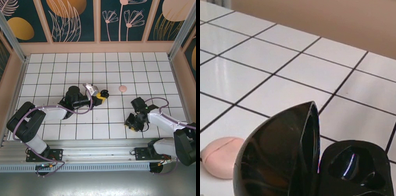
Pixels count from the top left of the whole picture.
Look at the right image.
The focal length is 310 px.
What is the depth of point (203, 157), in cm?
29.4
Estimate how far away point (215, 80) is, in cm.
43.2
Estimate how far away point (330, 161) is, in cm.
8.4
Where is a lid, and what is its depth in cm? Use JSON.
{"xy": [276, 180], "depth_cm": 6.6}
